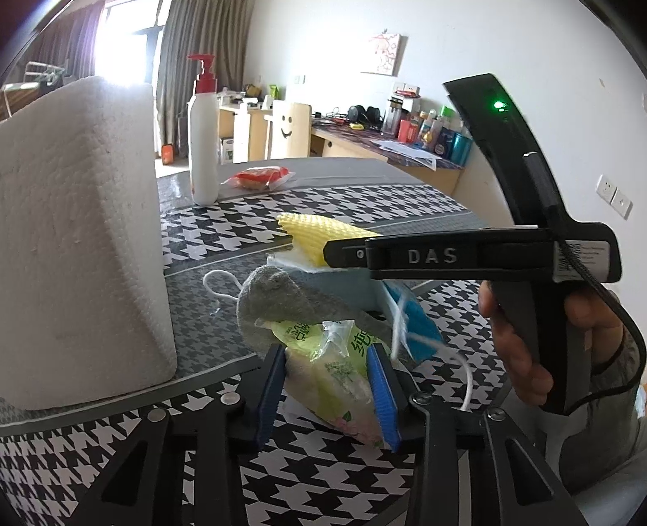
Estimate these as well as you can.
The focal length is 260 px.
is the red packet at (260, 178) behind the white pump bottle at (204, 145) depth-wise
Yes
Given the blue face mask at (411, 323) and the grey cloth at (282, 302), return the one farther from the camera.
I think the blue face mask.
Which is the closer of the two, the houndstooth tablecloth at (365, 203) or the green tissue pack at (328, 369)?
The green tissue pack is nearer.
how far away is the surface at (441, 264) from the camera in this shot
Its depth is about 2.8 inches.
